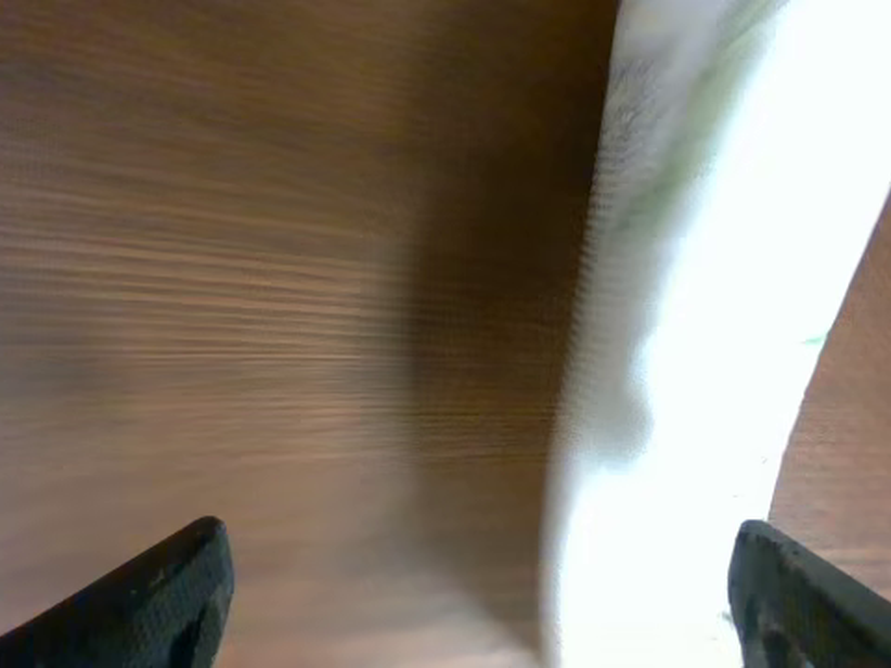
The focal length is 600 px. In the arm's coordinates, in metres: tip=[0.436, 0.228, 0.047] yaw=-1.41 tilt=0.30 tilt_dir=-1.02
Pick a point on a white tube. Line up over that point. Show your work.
White tube: pixel (765, 95)
Where the gripper would land: (414, 418)
Offset right in the image ≈ 0.078 m
Offset up in the image ≈ 0.071 m
Image right, in the arm's axes = (cos(yaw), sin(yaw)) = (cos(-1.41), sin(-1.41)) = (0.160, -0.987)
Image up, in the arm's axes = (-sin(yaw), cos(yaw)) = (0.987, 0.160)
Move = offset right × image right + offset up × image up = 0.078 × (0.160, -0.987) + 0.071 × (0.987, 0.160) = (0.083, -0.066) m
New position = tip + move = (0.436, 0.228) + (0.083, -0.066) = (0.519, 0.162) m
Distance to move = √(0.083² + (-0.066)²) = 0.106 m
Lined up to begin with (within 0.02 m)? 0.106 ≥ 0.02, so no
